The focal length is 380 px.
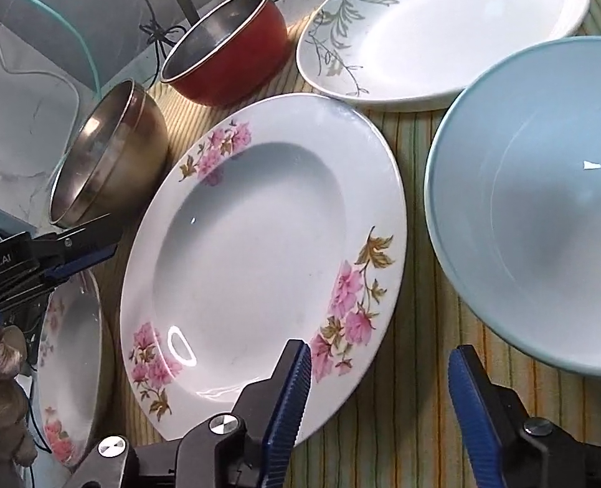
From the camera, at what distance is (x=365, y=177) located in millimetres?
163

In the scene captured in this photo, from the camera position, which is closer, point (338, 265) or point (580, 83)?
point (580, 83)

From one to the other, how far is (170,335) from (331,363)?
125 millimetres

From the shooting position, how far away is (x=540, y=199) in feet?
0.39

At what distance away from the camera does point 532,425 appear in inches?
2.53

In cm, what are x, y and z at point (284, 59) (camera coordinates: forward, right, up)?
(28.2, -1.8, 14.6)

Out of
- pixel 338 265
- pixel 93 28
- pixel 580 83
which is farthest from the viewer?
pixel 93 28

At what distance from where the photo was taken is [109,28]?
51.1cm

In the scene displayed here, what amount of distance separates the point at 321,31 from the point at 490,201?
7.40 inches

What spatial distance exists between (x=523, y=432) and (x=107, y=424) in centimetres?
31.2

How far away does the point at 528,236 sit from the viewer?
118mm

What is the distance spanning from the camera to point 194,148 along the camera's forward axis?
0.845 ft

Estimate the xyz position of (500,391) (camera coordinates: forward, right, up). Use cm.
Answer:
(7.9, 4.7, -3.6)

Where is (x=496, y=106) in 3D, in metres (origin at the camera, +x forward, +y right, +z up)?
(0.111, 0.064, 0.047)

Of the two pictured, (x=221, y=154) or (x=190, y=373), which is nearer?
(x=190, y=373)

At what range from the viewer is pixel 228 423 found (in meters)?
0.08

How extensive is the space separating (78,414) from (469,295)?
35.9cm

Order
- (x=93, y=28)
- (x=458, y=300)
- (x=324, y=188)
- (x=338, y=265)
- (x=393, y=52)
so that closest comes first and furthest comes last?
(x=458, y=300)
(x=338, y=265)
(x=324, y=188)
(x=393, y=52)
(x=93, y=28)

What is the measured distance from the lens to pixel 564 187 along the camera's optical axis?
0.12 meters

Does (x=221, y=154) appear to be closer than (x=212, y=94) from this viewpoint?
Yes

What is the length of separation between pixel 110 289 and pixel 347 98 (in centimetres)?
27.1

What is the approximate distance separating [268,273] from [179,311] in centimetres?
7.3

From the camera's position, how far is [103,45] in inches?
21.50
